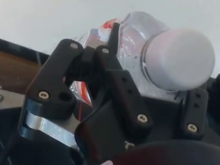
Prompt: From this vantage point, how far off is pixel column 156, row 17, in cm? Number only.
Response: 55.1

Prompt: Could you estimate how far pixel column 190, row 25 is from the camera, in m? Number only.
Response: 0.573

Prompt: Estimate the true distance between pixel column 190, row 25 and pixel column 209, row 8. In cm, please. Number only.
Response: 6.1

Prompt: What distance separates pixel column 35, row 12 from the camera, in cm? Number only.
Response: 56.4

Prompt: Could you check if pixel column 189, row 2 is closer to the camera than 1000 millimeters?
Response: yes

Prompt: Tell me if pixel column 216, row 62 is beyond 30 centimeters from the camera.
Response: yes

